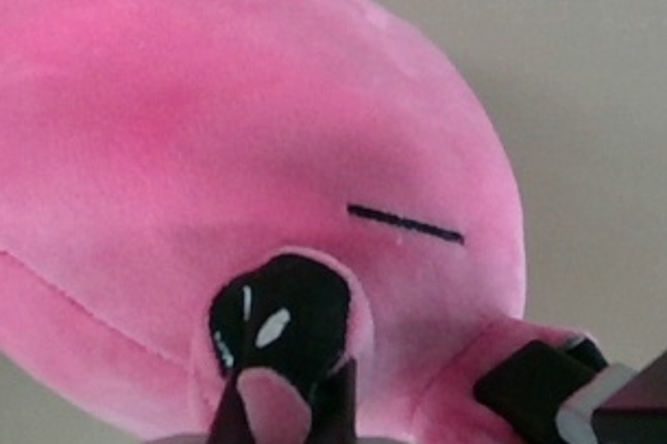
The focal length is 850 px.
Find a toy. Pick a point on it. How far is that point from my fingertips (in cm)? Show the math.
Where the fingertips would meet: pixel (291, 435), depth ≈ 16.4 cm
Toy: pixel (147, 127), depth ≈ 19.6 cm
Forward = object depth - fingertip depth = 19.6 - 16.4 = 3.2 cm
Right of the fingertips ≈ -3.5 cm
Down from the fingertips ≈ -6.0 cm
Distance = √(forward² + right² + down²) = √(3.2² + (-3.5)² + (-6.0)²) = 7.6 cm
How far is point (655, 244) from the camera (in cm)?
65.8
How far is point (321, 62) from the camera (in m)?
0.204
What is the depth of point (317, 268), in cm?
15.7
